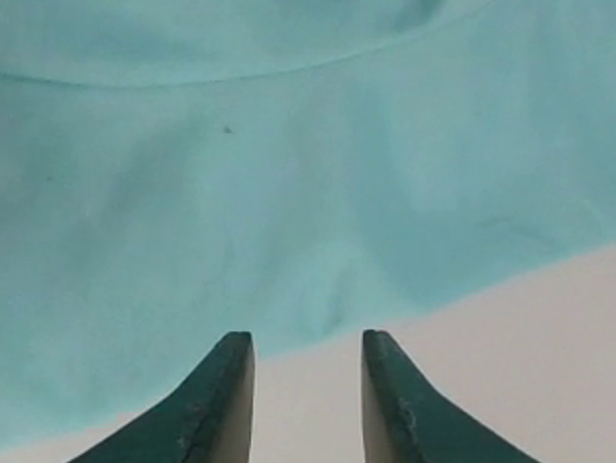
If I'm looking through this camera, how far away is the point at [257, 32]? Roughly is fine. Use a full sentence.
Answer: The estimated depth of the point at [257, 32] from the camera is 203 mm.
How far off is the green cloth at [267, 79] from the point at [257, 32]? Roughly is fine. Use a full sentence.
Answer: As the crow flies, the point at [257, 32] to the green cloth at [267, 79] is 13 mm.
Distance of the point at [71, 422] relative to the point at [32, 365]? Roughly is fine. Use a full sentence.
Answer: The real-world distance between the point at [32, 365] and the point at [71, 422] is approximately 22 mm.
